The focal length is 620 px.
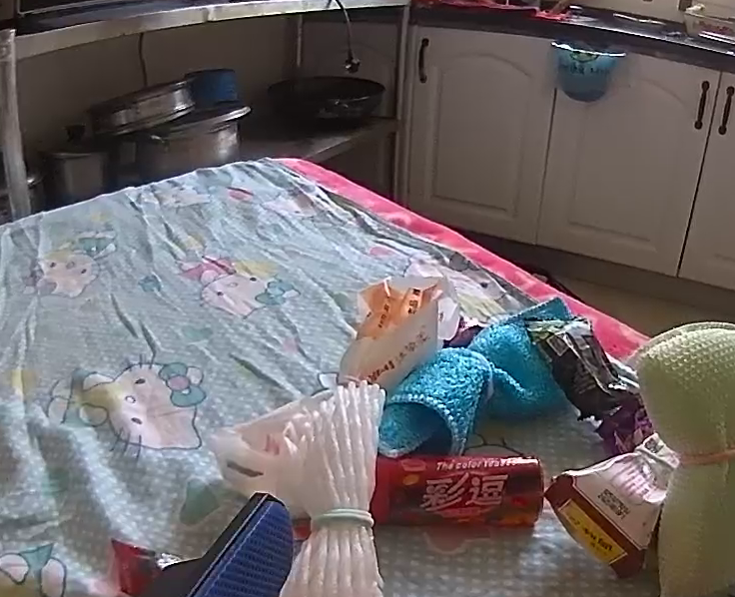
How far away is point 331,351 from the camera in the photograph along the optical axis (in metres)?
0.434

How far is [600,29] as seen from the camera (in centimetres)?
136.4

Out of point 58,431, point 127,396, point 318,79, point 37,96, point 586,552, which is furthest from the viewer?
point 318,79

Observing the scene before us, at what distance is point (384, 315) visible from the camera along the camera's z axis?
0.370 m

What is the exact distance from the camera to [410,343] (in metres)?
0.349

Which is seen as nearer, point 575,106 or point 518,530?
point 518,530

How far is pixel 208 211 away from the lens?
65.9 cm

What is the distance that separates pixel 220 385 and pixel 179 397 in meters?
0.029

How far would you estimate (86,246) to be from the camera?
59.0 cm

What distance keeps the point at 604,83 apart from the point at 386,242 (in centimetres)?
108.9

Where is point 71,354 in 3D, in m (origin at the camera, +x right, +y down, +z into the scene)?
(-0.230, 0.038, 0.431)

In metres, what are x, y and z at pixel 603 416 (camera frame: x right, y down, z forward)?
(0.138, 0.070, 0.339)

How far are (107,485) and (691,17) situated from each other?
1.863 meters

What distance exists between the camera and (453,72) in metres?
1.616

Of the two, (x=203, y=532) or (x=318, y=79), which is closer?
(x=203, y=532)

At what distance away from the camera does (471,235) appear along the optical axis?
1.813 meters

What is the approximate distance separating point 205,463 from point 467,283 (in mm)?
270

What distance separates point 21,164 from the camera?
2.441 ft

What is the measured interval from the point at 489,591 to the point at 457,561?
2.2cm

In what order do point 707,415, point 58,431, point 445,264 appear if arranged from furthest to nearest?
point 445,264, point 58,431, point 707,415

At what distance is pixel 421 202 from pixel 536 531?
161.5cm

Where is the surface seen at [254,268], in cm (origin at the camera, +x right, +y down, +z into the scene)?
(-10.3, -2.7, 54.7)
